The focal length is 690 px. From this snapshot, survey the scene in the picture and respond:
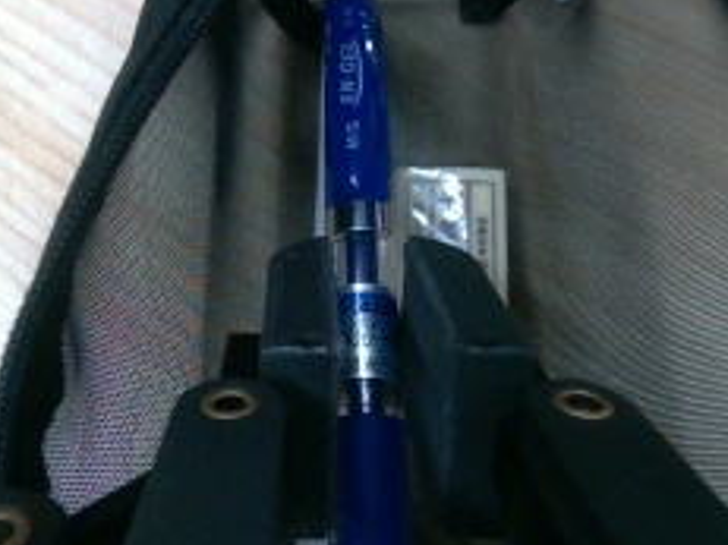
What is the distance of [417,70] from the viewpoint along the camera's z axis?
6.38 inches

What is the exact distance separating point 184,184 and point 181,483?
10.0 centimetres

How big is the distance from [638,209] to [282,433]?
4.38 inches

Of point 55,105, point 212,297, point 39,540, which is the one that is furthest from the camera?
point 55,105

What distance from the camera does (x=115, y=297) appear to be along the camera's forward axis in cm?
13.7

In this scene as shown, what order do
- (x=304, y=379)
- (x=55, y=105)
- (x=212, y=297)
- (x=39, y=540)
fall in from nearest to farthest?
(x=39, y=540) < (x=304, y=379) < (x=212, y=297) < (x=55, y=105)

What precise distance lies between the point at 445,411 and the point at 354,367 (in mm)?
22

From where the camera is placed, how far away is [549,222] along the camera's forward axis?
152 millimetres

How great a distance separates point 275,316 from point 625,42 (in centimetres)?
12.2

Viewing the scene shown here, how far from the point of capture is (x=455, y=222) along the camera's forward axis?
150mm

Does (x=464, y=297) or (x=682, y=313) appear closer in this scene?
(x=464, y=297)

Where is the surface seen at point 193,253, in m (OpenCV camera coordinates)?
(-0.036, -0.004, 0.143)

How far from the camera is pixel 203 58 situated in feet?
0.523

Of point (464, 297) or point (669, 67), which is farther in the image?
point (669, 67)

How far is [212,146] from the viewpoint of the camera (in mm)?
154

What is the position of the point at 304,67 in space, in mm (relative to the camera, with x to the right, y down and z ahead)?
(-14, -49, 162)

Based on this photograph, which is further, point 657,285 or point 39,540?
point 657,285

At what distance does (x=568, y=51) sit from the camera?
0.163 meters

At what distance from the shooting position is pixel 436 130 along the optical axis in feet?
0.517

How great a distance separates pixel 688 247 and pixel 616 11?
0.059 meters

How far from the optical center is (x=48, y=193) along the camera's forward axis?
154 millimetres

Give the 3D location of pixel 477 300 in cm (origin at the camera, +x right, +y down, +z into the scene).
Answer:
(1.4, 0.4, 8.8)
